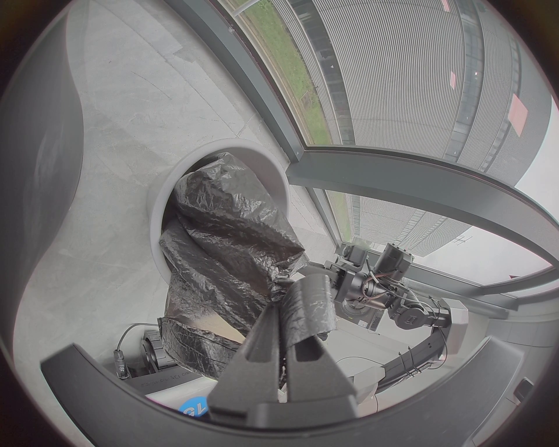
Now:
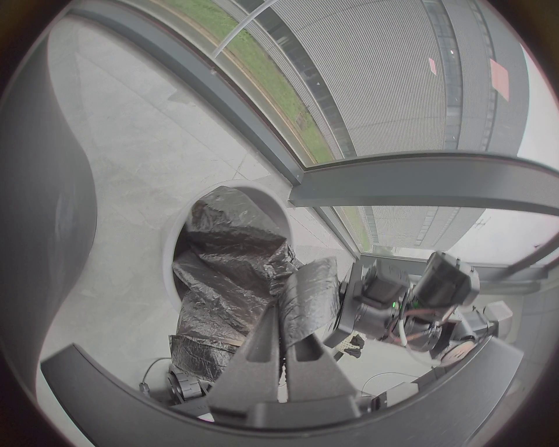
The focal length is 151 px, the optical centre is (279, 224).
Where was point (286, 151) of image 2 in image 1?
[290, 125]
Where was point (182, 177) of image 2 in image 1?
[178, 133]
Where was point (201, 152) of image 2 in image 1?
[203, 109]
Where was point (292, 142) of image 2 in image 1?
[299, 117]
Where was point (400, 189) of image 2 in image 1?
[397, 187]
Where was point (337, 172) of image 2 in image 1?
[338, 157]
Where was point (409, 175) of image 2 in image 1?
[409, 175]
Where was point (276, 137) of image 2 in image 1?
[283, 108]
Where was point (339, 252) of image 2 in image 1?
[322, 237]
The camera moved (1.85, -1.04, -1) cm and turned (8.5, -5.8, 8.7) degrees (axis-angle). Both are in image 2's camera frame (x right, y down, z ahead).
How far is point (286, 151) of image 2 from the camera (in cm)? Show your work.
In image 1: (290, 125)
Lens distortion: too large to triangulate
Estimated depth ≈ 56.0 cm
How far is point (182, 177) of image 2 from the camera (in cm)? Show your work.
In image 1: (178, 133)
Lens distortion: too large to triangulate
Estimated depth ≈ 33.3 cm
